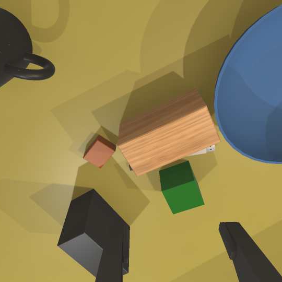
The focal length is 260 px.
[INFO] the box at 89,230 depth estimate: 33 cm
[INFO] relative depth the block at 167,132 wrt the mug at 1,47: 6 cm
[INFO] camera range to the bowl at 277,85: 31 cm
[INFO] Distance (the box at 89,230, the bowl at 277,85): 29 cm
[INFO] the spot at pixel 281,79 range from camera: 31 cm
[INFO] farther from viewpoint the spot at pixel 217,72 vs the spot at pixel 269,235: the spot at pixel 269,235
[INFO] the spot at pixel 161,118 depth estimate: 29 cm
